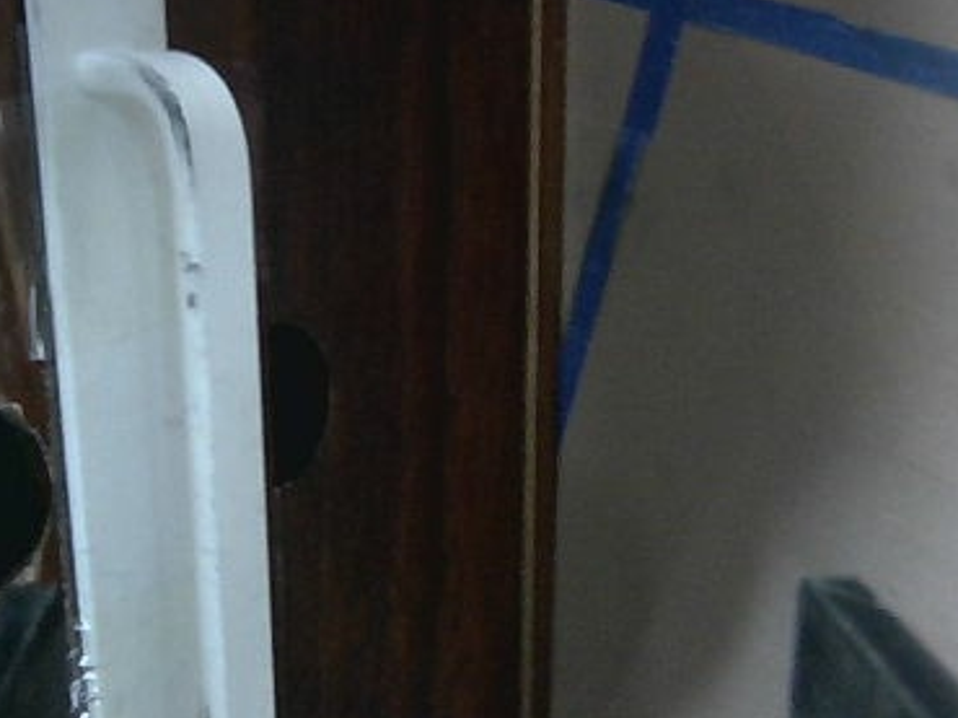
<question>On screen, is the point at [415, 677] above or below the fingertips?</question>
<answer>below</answer>
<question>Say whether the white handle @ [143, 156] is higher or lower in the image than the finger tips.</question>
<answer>higher</answer>
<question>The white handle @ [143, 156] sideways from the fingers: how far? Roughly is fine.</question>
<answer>5 centimeters left</answer>
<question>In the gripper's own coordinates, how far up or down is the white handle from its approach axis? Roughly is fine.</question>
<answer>5 centimeters up</answer>
